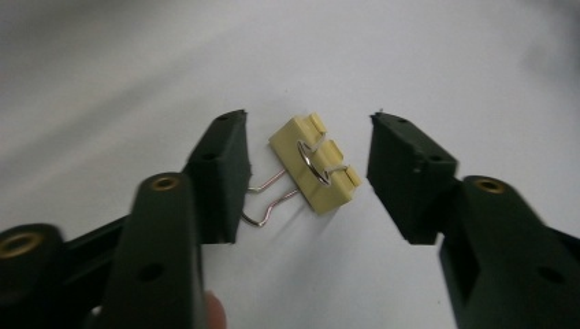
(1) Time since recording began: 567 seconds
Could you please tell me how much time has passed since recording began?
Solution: 567 seconds have passed since recording began.
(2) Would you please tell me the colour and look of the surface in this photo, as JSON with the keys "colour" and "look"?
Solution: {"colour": "white", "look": "plain, with soft grey shadows"}
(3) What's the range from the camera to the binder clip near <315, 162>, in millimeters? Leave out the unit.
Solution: 125
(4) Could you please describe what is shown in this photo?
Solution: A pale yellow binder clip with silver wire handles lies on a plain white surface. The dark jaws of a gripper reach in from the left and right, on either side of the clip. A small bit of what looks like a fingertip shows at the bottom edge.
